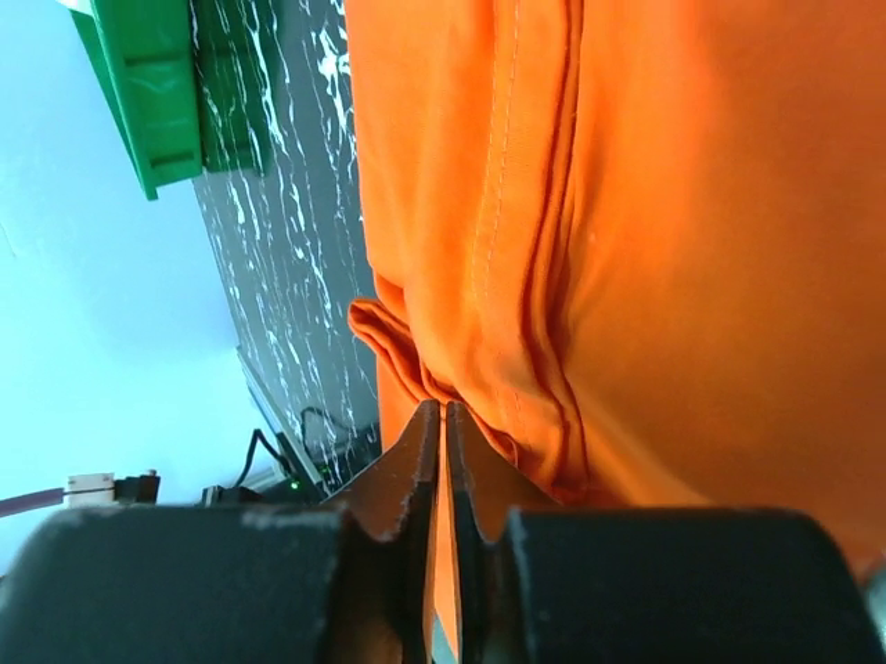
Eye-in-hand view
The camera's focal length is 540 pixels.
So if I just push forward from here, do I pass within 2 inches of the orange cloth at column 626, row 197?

no

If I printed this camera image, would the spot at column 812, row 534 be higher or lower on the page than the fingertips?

lower

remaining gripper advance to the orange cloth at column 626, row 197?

0.014 metres

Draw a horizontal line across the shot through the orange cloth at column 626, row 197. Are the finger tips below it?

yes

